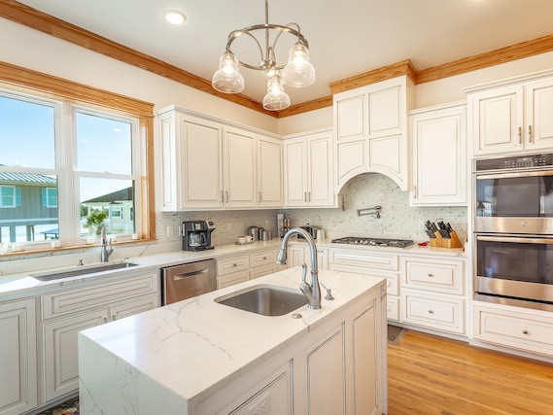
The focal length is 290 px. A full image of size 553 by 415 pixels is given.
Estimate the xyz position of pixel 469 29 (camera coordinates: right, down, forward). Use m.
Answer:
(1.77, -1.62, 2.71)

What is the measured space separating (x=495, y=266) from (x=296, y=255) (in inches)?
84.5

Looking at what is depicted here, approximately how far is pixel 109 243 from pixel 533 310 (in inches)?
148

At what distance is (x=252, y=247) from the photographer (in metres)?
3.62

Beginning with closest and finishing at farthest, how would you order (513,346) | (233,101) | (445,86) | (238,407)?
(238,407), (513,346), (445,86), (233,101)

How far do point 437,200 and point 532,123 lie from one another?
101 centimetres

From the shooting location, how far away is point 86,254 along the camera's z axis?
2603mm

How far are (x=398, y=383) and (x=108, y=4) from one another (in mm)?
3704

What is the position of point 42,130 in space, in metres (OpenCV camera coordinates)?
(-2.00, -0.66, 2.48)

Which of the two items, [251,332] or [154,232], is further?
[154,232]

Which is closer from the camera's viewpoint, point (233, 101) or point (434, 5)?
point (434, 5)

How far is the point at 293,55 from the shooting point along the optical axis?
1.56 metres

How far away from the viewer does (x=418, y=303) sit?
3.11 meters

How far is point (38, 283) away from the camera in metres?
1.93

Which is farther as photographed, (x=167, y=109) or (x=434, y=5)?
(x=167, y=109)

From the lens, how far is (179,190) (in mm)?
3024

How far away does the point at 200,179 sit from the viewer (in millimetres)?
3243

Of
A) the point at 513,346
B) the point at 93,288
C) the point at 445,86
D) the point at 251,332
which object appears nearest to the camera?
the point at 251,332

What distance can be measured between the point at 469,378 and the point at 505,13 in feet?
9.84

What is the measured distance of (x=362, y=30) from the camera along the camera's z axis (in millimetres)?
2692

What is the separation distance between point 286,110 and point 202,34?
7.53ft

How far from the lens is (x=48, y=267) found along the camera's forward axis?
237 centimetres

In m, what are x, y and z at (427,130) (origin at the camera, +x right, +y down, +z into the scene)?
(1.63, -0.83, 3.20)
